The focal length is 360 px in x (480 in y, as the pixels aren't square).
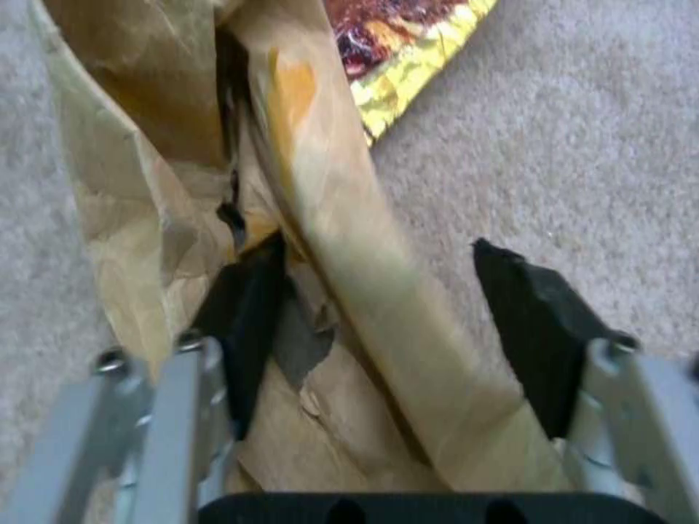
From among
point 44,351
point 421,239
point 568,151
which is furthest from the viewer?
point 568,151

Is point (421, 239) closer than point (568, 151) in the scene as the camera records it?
Yes

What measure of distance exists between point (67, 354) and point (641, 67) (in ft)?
0.943

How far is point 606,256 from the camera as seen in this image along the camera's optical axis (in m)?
0.152

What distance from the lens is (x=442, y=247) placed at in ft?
0.455

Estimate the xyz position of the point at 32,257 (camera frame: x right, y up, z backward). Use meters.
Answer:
(-0.097, 0.002, -0.108)

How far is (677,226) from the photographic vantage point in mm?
167

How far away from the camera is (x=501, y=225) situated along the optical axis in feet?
0.482

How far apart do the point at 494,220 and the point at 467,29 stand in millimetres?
70

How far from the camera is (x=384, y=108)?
14.4 cm

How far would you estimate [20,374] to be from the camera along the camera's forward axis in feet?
0.321

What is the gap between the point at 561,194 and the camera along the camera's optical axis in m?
0.159

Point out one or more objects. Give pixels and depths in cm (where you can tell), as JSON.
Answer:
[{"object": "paper bag", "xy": [343, 241]}, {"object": "wrapper", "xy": [408, 44], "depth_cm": 15.3}]

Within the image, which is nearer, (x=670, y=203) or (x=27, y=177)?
(x=27, y=177)

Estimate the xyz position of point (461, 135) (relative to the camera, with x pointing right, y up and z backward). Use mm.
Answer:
(50, 43, -158)

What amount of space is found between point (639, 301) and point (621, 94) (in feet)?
0.308

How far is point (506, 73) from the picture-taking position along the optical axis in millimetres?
177

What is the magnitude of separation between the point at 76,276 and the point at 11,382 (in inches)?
1.03
